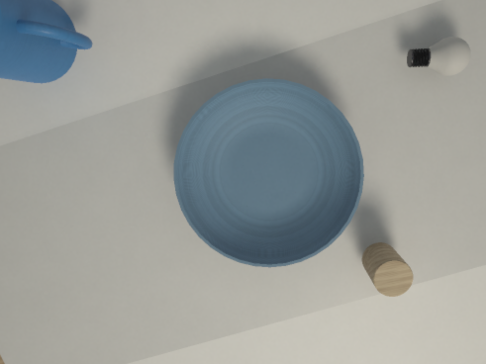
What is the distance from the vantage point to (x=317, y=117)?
39.6 cm

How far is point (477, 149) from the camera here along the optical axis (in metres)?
0.406

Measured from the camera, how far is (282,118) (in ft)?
1.343

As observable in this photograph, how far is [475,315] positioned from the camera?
434 mm

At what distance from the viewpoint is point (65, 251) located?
459 mm

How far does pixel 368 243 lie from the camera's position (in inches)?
16.93

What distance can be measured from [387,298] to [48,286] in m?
0.378

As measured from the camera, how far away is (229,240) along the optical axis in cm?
41.8

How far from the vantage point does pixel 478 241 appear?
42.0 centimetres

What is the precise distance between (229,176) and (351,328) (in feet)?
0.718

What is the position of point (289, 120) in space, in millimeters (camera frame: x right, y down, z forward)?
(47, -62, 409)

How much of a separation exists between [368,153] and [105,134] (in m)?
0.272

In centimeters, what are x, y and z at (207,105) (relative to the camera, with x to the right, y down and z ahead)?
(-3.3, -7.1, 38.5)

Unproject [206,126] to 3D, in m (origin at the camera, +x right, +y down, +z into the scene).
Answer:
(-0.035, -0.054, 0.403)

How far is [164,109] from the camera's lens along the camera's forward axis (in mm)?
425
